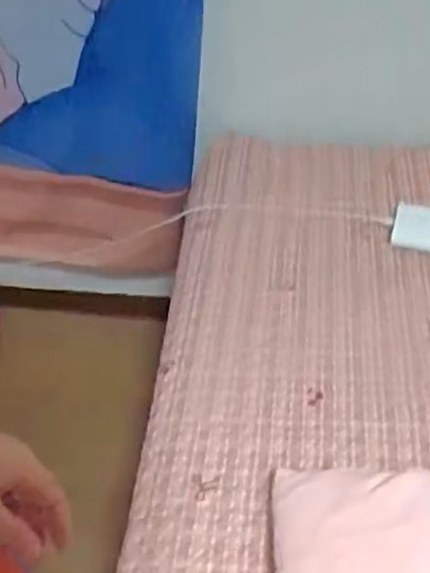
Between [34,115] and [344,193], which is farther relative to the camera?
[34,115]

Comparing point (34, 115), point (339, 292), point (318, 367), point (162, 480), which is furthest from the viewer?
point (34, 115)

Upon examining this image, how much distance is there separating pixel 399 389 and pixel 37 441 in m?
0.99

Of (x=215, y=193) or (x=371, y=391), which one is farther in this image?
(x=215, y=193)

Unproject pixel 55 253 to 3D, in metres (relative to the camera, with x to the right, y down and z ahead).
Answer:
(-0.345, -0.072, 1.411)

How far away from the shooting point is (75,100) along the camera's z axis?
1268mm

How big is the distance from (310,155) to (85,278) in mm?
727

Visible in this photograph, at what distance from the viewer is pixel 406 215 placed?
1060mm

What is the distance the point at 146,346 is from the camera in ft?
5.46

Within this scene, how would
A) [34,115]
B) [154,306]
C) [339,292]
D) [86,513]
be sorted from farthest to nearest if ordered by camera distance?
1. [154,306]
2. [86,513]
3. [34,115]
4. [339,292]

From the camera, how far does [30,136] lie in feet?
4.36

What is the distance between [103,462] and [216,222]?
2.344 ft

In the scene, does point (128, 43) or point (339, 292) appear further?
point (128, 43)

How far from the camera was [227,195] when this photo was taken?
1.14m

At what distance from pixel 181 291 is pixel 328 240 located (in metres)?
0.25

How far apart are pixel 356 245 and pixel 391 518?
517 millimetres

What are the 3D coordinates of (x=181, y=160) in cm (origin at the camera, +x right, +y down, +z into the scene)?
(-7.4, -27.6, 142.9)

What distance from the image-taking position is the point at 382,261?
1023 mm

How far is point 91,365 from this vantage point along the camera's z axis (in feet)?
5.44

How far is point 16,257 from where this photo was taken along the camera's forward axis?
144.5 centimetres

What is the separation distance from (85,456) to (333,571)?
3.400ft

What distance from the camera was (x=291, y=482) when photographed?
709 mm

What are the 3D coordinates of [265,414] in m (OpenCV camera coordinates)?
(0.063, 0.160, 0.827)
